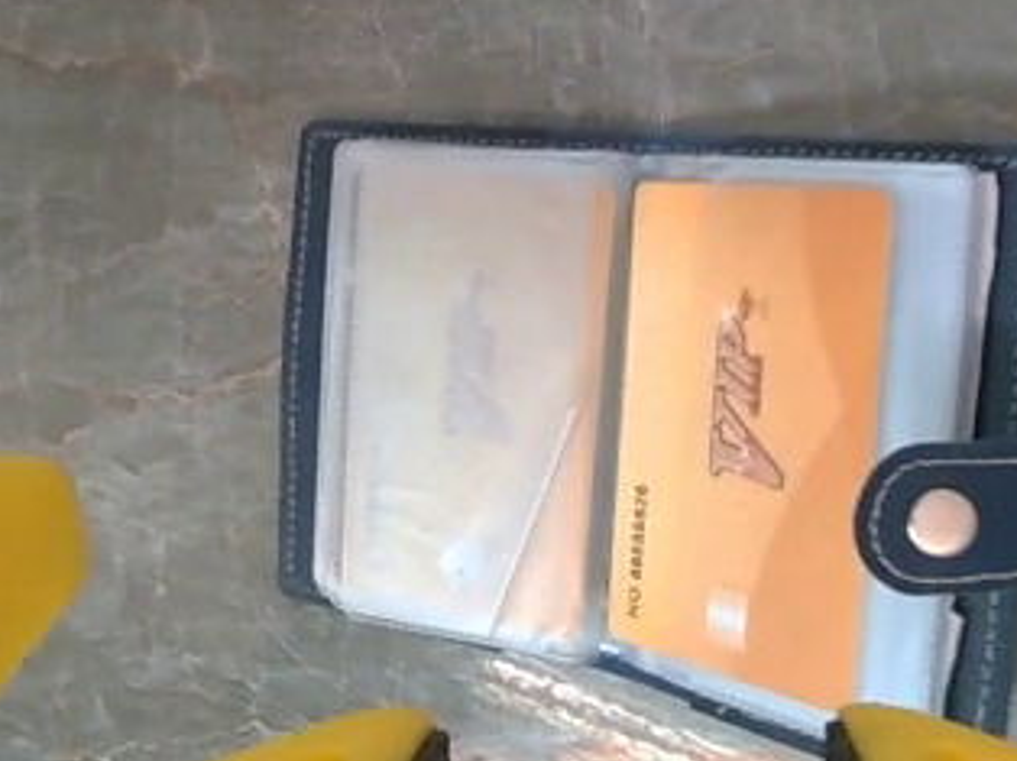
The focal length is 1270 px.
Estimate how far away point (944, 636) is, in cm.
19.5
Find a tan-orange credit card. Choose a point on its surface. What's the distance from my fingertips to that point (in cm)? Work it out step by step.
Where the fingertips would meet: pixel (636, 760), depth: about 9.3 cm
Tan-orange credit card: pixel (759, 280), depth: about 21.7 cm
Ahead = object depth - fingertip depth = 21.7 - 9.3 = 12.4 cm
Right of the fingertips: about 2.1 cm
Down from the fingertips: about -3.6 cm
Total distance = sqrt(ahead^2 + right^2 + down^2) = sqrt(12.4^2 + 2.1^2 + (-3.6)^2) = 13.1 cm
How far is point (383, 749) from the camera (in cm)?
8.3
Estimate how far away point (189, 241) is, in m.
0.288
